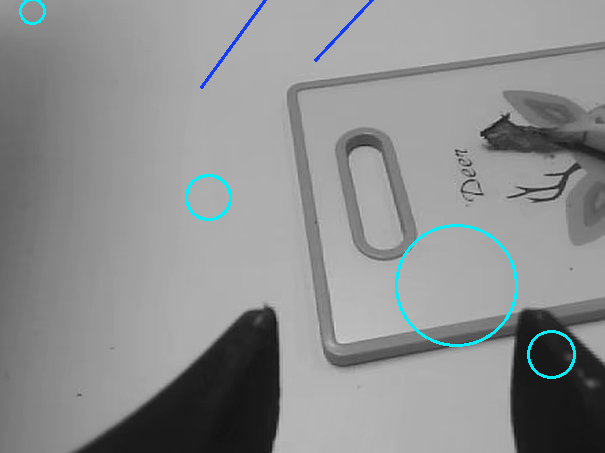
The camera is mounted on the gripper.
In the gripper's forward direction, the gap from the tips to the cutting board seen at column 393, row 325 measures 8.5 inches.
